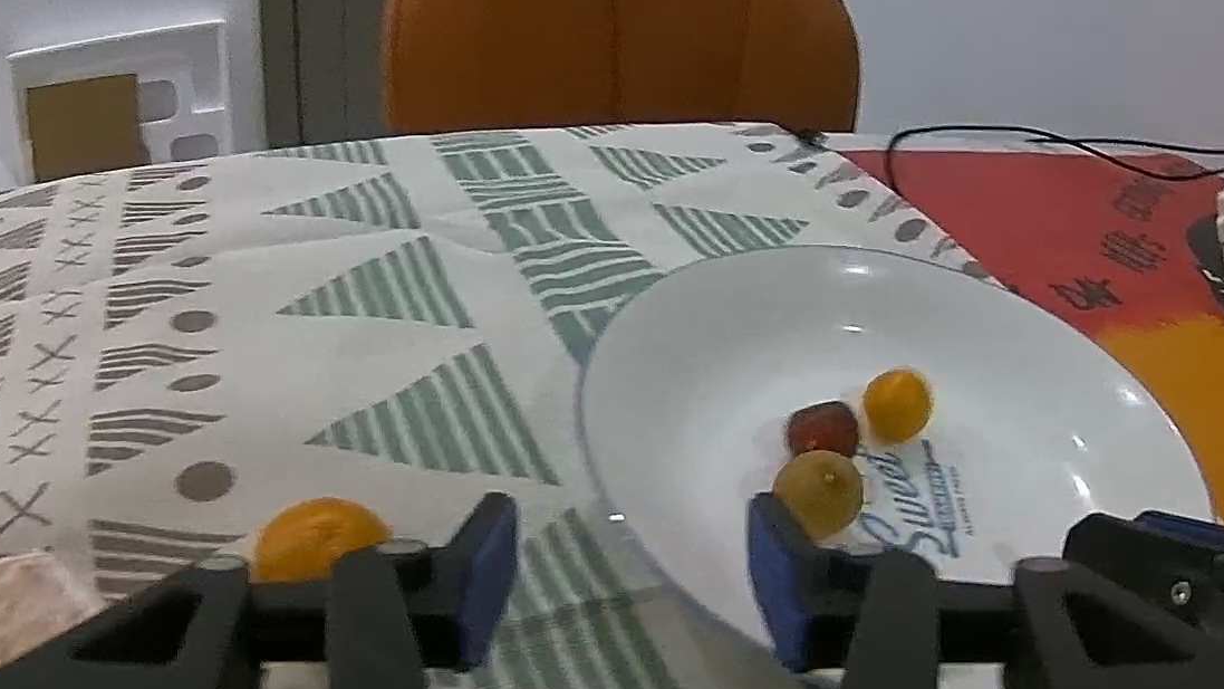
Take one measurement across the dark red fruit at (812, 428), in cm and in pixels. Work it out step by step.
Physical size ≈ 2.4 cm
Edges: (786, 428), (858, 428)
Size in the image = 858 - 786 = 72 px
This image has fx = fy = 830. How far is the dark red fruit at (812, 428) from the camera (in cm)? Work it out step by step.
Depth = focal length × physical size / size in the image = 830 × 2.4 / 72 = 27.7 cm
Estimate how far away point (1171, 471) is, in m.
0.23
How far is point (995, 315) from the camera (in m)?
0.31
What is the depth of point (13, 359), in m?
0.26
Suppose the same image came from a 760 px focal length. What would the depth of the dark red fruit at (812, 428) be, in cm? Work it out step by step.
Depth = focal length × physical size / size in the image = 760 × 2.4 / 72 = 25.3 cm
